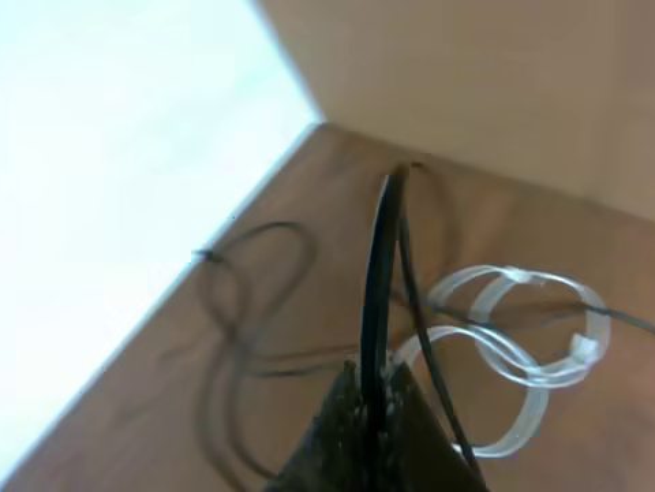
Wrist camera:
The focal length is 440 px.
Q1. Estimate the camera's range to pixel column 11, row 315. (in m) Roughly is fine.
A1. 0.46 meters

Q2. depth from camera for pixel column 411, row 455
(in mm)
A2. 60 millimeters

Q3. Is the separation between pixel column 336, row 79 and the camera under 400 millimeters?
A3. No

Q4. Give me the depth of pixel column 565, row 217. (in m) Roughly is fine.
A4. 0.45 meters

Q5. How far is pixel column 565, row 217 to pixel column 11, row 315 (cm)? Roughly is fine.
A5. 58 centimeters

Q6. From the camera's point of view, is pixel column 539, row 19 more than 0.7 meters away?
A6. No

